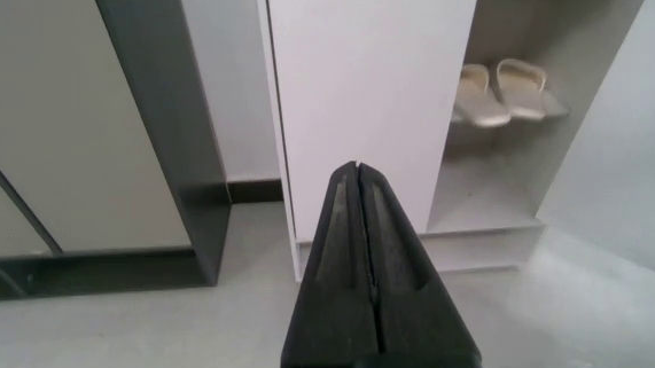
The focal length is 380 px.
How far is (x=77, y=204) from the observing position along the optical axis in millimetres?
554

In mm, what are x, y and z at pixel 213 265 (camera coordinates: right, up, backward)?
(-215, -155, -707)

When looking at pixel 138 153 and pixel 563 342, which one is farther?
pixel 563 342

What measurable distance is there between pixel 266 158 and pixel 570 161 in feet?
1.861

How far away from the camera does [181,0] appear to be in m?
0.619

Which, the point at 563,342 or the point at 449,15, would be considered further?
the point at 563,342

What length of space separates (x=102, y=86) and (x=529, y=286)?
30.38 inches

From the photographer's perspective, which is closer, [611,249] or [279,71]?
[279,71]

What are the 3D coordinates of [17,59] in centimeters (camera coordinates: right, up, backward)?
(-34.4, 13.9, -41.5)

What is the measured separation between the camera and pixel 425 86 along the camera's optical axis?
18.25 inches

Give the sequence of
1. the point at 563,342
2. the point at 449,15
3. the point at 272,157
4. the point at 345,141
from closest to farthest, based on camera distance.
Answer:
the point at 449,15, the point at 345,141, the point at 563,342, the point at 272,157

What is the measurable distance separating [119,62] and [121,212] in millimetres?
245

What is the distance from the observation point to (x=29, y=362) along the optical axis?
1.999 ft

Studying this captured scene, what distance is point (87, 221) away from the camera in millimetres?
577

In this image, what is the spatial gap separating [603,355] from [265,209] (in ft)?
2.312

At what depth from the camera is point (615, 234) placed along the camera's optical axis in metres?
0.575

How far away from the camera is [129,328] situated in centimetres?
65.4

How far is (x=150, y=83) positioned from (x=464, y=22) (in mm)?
392

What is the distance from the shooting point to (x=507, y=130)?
761mm

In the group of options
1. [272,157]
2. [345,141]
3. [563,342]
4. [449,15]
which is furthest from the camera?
[272,157]

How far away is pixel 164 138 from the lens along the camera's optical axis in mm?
527

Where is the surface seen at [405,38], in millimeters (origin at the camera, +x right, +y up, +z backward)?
(88, 164, -424)

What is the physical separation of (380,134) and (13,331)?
0.724m
